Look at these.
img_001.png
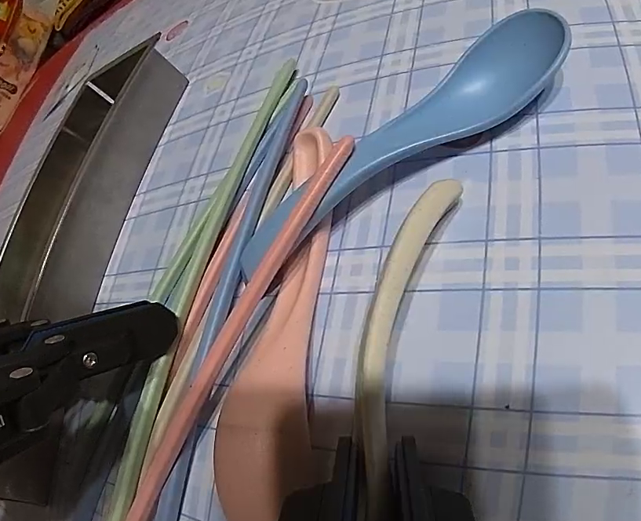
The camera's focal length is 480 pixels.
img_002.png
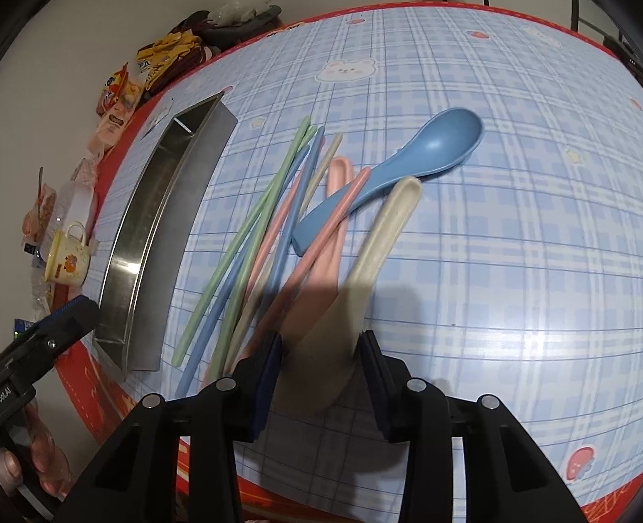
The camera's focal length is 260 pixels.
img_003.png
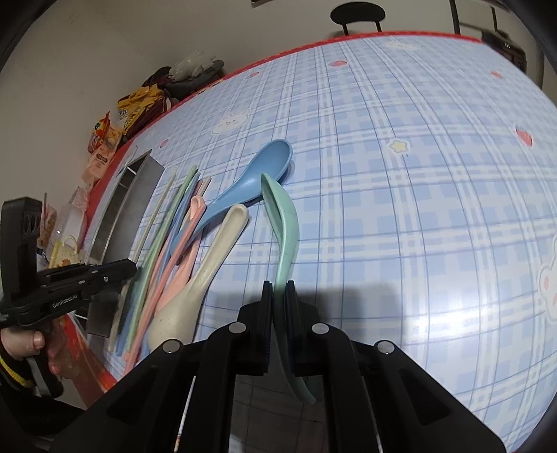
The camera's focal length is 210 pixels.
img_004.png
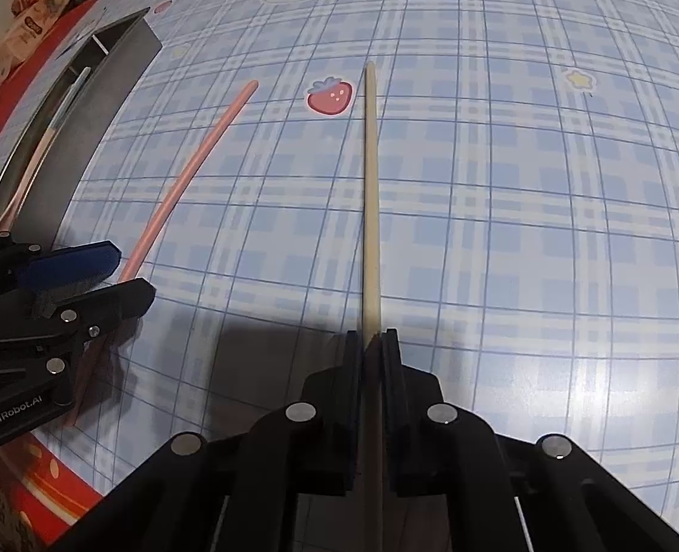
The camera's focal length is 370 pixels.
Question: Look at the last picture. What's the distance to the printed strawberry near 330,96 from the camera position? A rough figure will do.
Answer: Roughly 18 cm from the viewpoint.

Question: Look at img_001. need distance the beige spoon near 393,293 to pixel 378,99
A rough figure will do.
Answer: It comes to 9 cm.

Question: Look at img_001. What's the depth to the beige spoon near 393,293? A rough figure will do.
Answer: Looks like 14 cm.

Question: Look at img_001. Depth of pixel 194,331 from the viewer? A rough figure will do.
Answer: About 19 cm from the camera.

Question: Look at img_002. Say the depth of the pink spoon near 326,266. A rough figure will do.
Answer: Looks like 14 cm.

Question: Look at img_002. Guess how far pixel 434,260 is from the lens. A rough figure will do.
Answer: Around 13 cm.

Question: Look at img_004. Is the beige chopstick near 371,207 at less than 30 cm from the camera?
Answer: yes

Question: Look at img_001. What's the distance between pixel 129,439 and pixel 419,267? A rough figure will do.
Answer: ~13 cm

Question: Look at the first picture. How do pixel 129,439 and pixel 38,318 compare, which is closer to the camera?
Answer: Pixel 129,439, by the look of it.

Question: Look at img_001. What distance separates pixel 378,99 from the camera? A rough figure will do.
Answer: I'd estimate 19 cm.

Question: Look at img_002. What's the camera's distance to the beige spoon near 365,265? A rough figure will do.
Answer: Roughly 14 cm from the viewpoint.

